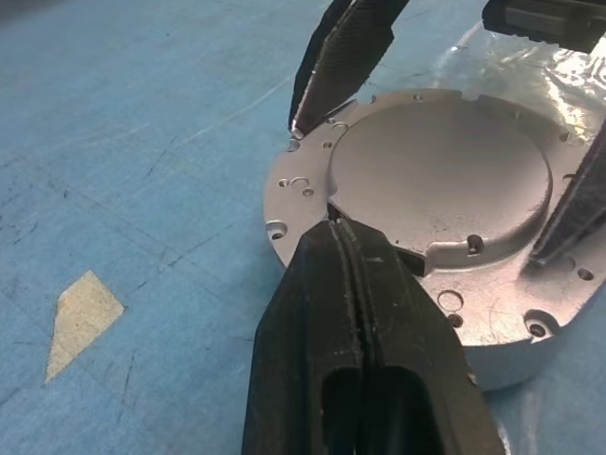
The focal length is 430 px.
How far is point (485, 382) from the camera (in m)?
0.102
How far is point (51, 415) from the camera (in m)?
0.119
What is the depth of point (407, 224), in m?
0.104
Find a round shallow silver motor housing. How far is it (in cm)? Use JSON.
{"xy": [456, 177], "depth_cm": 11.2}
